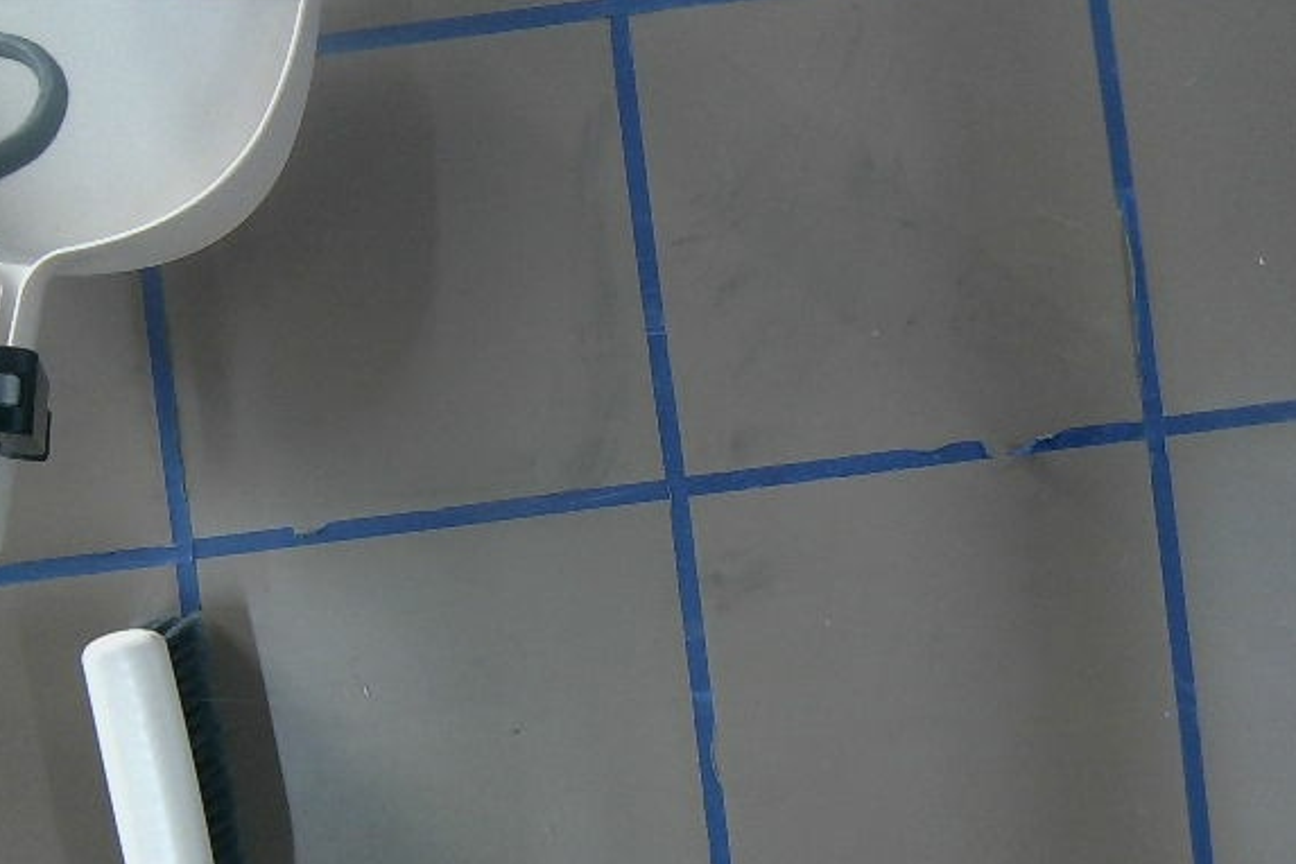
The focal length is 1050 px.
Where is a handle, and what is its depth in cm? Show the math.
Position in the image: (143, 745)
Edge pixels: (118, 833), (202, 816)
Apparent span = √((202 − 118)² + (833 − 816)²) = 86 px
Actual span ≈ 3.6 cm
Depth = focal length × actual span / apparent span = 1050 × 3.6 / 86 = 44.0 cm
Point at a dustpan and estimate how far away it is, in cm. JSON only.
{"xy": [188, 68], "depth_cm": 50.9}
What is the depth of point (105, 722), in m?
0.462
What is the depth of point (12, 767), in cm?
51.7
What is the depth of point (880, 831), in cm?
52.0
